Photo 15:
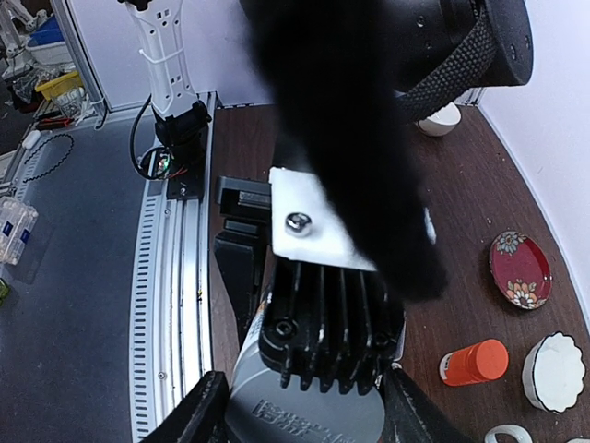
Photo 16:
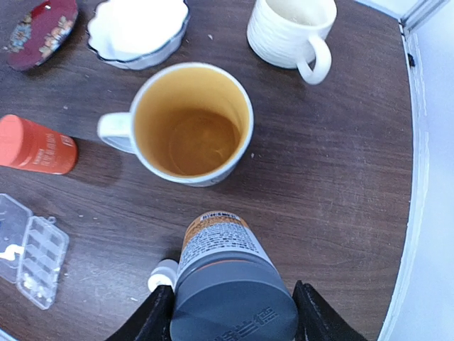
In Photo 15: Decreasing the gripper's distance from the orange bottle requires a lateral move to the right.
